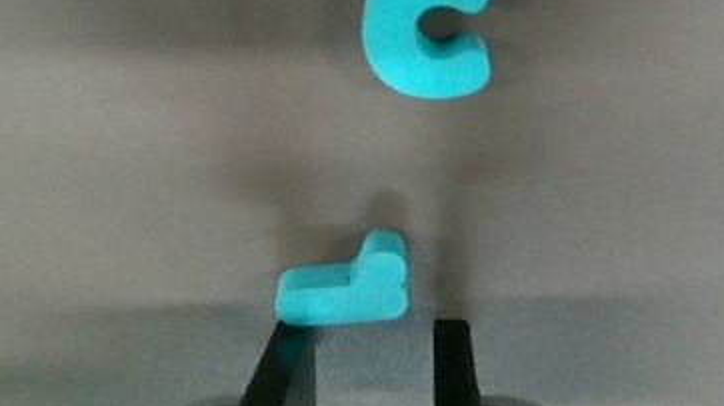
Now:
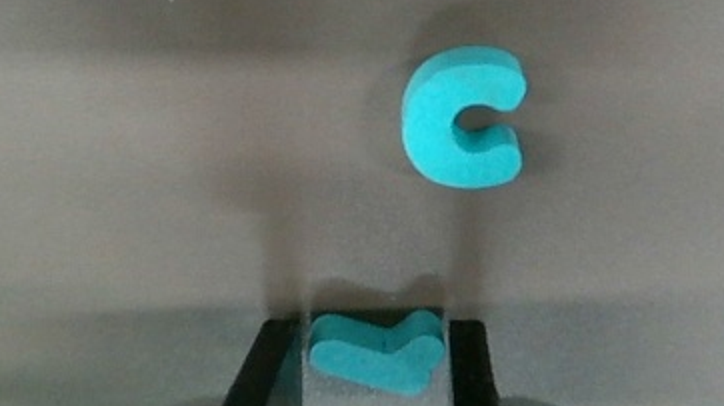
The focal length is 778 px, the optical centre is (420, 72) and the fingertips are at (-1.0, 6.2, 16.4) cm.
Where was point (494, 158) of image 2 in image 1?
[461, 64]
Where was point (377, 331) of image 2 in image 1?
[341, 267]
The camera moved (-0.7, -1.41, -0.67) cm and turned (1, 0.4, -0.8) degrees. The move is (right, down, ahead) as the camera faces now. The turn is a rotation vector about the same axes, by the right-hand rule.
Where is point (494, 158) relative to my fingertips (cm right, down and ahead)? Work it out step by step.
Match in image 1: (461, 64)
Lens distortion: small
Corrected for the turn = (461, 64) rotated by (-1, -0.4, 0.8) degrees = (456, 78)
Parallax in y = 78 - 158 = -80 px
Pixels from centre = 78 - 72 = 6 px
Depth = (focal length × move down - pixels from centre × move ahead) / parallax = (778 × (-1.41) - 6 × (-0.67)) / (-80) = (-1096.98 - (-4.02)) / (-80) = -1092.96 / (-80) = 13.7 cm
Right of the camera = (x - centre x) × depth / focal length = (494 - 420) × 13.7 / 778 = 1.3 cm
Down from the camera = (y - centre y) × depth / focal length = (158 - 72) × 13.7 / 778 = 1.5 cm
From the fingertips = (right, down, depth) - fingertips = (1.3, 1.5, 13.7) - (-1.0, 6.2, 16.4) = (2.3, -4.7, -2.7) cm
Between the fingers? no
